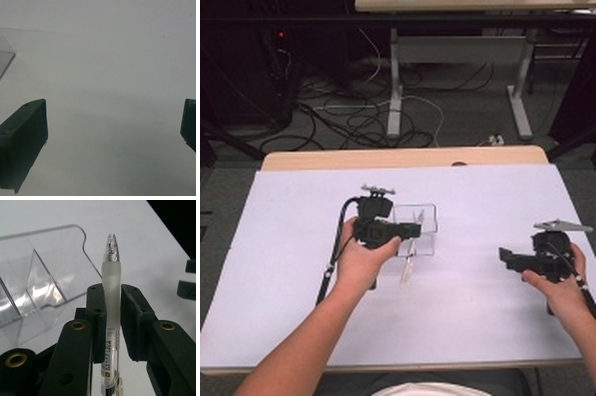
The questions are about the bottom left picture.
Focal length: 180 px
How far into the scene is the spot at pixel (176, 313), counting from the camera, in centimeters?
33.5 centimeters

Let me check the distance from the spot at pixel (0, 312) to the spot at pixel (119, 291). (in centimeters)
16.0 centimeters

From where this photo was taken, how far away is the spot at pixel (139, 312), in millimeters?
80 millimeters

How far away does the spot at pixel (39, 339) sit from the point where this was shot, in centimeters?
20.7 centimeters

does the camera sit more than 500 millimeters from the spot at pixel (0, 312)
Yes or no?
No

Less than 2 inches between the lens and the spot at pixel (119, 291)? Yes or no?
No

